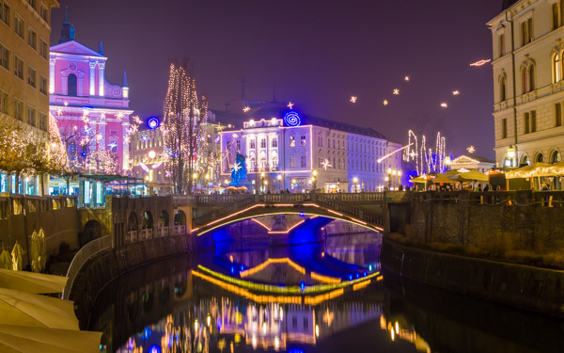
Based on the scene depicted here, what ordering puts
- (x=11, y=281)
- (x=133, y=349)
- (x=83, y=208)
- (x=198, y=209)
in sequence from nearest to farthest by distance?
(x=11, y=281), (x=133, y=349), (x=83, y=208), (x=198, y=209)

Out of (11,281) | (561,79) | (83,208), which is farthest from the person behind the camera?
(83,208)

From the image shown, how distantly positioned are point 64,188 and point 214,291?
37.9m

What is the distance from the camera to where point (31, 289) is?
18.1m

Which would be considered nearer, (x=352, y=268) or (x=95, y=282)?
(x=95, y=282)

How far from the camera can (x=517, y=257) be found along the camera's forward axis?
112 ft

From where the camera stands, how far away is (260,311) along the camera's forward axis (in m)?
41.5

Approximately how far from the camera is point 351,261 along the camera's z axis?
66.1m

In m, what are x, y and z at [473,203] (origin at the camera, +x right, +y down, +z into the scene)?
(12.62, 1.80, 42.25)

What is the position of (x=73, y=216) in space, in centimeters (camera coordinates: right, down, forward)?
(-1674, 325, 5150)

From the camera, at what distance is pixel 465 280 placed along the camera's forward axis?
38.2m

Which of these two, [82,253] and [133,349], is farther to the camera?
[82,253]

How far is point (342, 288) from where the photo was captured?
162 ft

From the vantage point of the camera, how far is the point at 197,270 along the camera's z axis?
58031 mm

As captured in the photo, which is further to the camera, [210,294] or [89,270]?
[210,294]

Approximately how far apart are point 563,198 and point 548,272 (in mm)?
4627

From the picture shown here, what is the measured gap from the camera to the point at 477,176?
151ft

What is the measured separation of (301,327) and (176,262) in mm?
28007

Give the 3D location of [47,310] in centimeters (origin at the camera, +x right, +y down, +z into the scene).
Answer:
(-538, 306, 1468)

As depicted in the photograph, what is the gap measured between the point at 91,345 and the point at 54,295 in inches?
575

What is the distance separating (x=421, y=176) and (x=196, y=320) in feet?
89.1

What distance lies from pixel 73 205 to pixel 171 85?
2859cm

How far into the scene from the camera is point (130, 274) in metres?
52.0
